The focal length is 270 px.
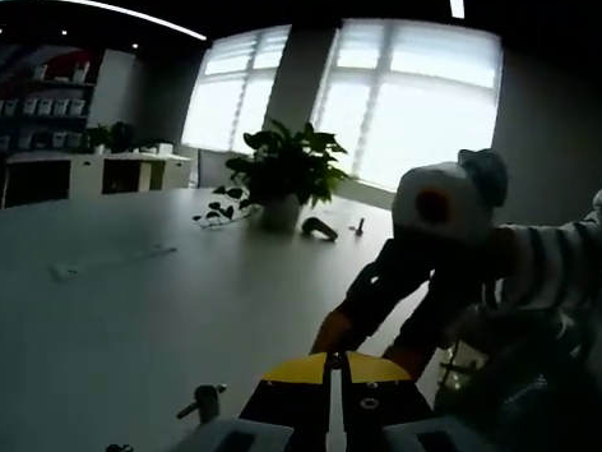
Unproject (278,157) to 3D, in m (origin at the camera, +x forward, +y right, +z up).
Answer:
(0.855, -0.074, 0.220)

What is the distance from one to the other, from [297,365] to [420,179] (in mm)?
142

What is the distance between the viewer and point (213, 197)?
1.168 m

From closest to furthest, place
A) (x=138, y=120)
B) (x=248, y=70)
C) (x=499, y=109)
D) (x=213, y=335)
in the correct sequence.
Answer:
(x=213, y=335) → (x=499, y=109) → (x=248, y=70) → (x=138, y=120)

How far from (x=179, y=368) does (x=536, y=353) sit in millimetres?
390

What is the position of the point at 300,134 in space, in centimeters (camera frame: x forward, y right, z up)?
(85.5, -0.6, 30.0)

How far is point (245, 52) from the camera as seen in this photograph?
317.4cm

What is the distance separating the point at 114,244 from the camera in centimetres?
50.7

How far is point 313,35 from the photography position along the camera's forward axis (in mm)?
2522

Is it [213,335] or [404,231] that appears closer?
[404,231]

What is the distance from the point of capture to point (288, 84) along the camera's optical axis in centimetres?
272.9

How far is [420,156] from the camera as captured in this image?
86.08 inches

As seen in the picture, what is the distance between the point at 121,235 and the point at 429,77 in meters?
2.601

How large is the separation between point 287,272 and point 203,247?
0.213m

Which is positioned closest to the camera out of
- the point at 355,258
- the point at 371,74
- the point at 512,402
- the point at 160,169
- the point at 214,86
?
the point at 512,402

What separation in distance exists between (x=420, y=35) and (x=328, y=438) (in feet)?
9.831

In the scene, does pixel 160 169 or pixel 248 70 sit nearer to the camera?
pixel 160 169

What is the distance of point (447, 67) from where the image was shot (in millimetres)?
1934

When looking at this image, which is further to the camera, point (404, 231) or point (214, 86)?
point (214, 86)

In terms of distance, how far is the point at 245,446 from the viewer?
0.049 meters

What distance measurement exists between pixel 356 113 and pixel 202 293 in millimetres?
2461

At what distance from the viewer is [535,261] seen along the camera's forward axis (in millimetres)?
193

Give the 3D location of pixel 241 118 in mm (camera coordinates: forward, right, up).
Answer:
(3266, -794, 1395)
